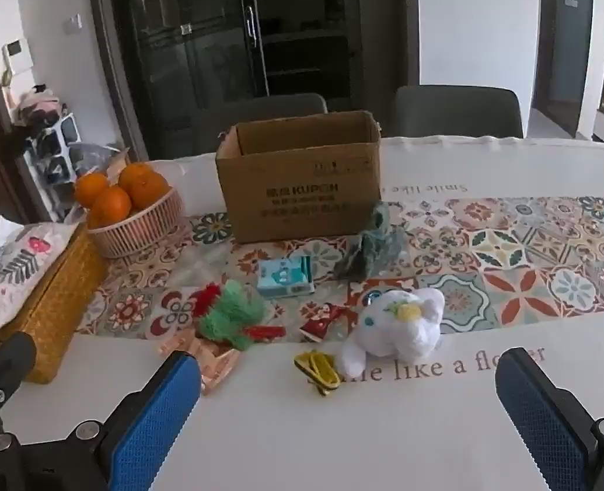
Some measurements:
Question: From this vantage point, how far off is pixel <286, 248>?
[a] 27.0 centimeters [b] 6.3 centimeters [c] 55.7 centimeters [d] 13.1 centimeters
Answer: [c]

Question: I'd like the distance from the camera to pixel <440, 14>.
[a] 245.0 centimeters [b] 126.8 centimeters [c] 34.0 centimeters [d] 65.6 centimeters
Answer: [b]

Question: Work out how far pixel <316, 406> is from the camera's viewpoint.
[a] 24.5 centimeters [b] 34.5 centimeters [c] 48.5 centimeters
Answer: [b]

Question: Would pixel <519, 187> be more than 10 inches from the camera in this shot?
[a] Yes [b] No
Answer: [a]

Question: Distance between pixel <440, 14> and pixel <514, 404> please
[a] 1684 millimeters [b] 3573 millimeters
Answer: [a]

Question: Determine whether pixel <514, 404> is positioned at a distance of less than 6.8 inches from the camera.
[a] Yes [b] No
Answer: [a]

